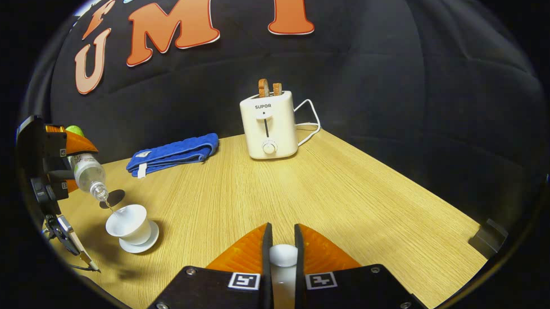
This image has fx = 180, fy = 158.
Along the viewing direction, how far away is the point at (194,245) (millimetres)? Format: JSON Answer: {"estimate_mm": 209}
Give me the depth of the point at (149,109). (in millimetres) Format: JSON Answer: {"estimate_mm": 560}
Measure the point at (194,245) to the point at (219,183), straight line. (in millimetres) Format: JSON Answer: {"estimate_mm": 189}
